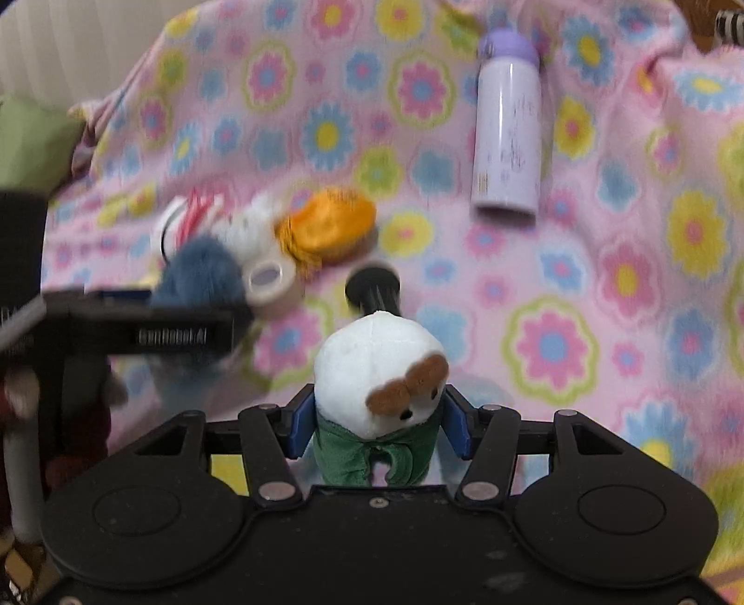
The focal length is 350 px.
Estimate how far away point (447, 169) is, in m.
0.32
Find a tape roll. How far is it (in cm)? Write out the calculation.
Location: (275, 288)
Edges: (246, 296), (297, 275)
Size in the image = sqrt((297 - 246)^2 + (296 - 275)^2) = 55 px
Actual size ≈ 4.1 cm
Depth = focal length * actual size / size in the image = 350 * 4.1 / 55 = 26.1 cm
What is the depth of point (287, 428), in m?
0.10
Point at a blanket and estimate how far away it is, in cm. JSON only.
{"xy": [608, 309], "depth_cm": 21.9}
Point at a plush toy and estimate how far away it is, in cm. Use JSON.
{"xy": [375, 406], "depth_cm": 10.5}
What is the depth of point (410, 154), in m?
0.32
